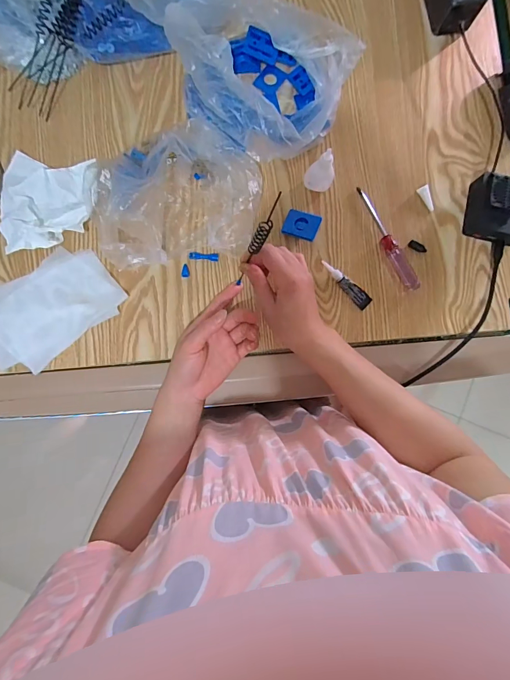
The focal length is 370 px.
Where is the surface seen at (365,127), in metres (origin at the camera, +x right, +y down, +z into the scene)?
(0.151, -0.290, 0.492)

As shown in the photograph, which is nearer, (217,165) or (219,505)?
(219,505)

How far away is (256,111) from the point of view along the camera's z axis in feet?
1.365

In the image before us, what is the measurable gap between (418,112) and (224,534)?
1.851 feet

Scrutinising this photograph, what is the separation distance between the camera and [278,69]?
0.486 meters

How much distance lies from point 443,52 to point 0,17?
1.886ft

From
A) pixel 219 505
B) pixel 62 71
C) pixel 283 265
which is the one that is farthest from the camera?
pixel 62 71

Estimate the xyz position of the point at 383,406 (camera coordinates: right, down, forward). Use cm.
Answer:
(13.7, 7.0, 39.4)

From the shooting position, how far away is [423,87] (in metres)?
0.498

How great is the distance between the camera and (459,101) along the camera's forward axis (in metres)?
0.500

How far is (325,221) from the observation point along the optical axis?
481 mm

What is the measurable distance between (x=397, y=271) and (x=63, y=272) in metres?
0.423

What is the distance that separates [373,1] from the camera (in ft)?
1.649

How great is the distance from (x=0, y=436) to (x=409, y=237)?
156.0cm

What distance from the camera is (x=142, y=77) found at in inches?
19.03

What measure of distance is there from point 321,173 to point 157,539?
41.2 cm

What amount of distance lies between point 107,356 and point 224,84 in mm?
346

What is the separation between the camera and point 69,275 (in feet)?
1.491

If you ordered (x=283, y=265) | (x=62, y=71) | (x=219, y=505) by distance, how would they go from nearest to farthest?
1. (x=219, y=505)
2. (x=283, y=265)
3. (x=62, y=71)

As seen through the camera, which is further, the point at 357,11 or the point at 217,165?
the point at 357,11

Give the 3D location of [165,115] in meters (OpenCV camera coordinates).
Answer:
(-0.119, -0.300, 0.481)

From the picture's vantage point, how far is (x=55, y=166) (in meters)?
0.470
